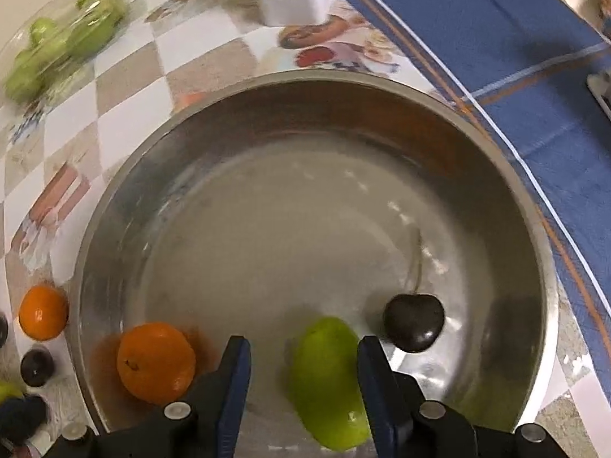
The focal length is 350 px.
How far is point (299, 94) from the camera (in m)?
0.167
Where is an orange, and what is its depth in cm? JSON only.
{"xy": [156, 362], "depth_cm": 14.2}
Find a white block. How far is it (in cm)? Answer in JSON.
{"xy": [294, 7], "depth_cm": 19.9}
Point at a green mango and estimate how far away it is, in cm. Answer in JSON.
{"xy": [328, 383], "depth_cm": 12.7}
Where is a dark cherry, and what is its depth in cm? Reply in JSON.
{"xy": [414, 322], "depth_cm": 13.7}
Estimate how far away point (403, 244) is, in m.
0.165
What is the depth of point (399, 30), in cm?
19.8
